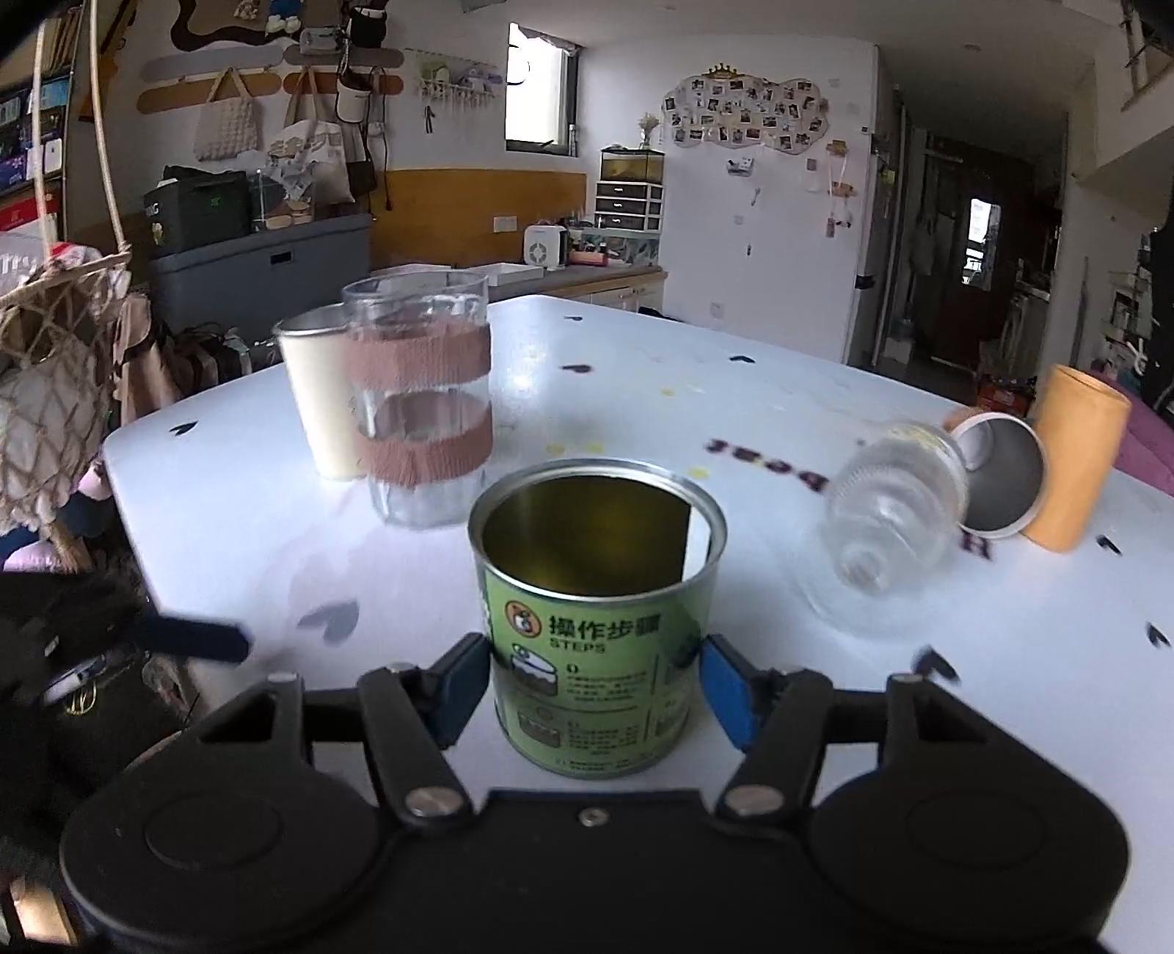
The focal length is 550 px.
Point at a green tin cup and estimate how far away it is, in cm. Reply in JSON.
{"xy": [596, 632], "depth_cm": 11.5}
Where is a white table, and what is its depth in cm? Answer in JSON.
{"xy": [734, 382], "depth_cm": 52.1}
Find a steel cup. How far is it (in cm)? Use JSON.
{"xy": [999, 481], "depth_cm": 29.2}
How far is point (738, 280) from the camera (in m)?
2.62
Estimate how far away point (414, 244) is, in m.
2.12
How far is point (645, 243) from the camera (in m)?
2.67
